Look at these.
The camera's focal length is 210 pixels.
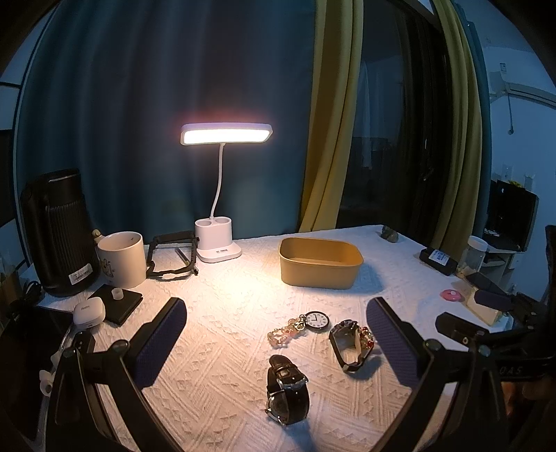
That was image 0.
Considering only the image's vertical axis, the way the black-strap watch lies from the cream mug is down.
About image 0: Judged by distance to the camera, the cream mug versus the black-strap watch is farther.
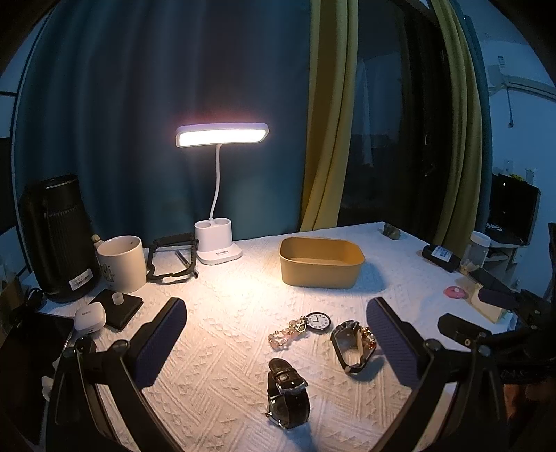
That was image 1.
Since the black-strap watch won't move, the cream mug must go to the right in the image to meet it.
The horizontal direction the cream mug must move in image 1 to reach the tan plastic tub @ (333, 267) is right.
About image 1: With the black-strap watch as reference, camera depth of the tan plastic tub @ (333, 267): farther.
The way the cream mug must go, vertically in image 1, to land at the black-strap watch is down.
